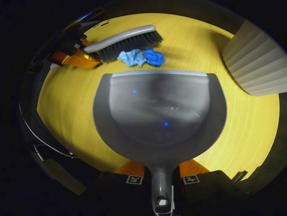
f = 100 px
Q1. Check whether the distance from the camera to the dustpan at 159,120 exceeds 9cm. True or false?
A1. true

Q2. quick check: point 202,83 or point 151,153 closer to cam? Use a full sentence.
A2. Depth-wise, of point 202,83 and point 151,153, the nearer is point 151,153.

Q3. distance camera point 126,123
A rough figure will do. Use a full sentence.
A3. Point 126,123 has a depth from the camera of 18cm.

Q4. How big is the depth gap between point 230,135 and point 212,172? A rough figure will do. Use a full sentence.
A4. Subtracting the depth of point 212,172 from that of point 230,135 gives 11cm.

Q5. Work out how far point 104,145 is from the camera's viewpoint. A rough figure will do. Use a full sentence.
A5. The camera sees point 104,145 at a depth of 21cm.

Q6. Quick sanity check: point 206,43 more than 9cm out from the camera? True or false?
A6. true

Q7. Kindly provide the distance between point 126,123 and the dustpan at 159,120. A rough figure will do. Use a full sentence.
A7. As the crow flies, point 126,123 to the dustpan at 159,120 is 6cm.

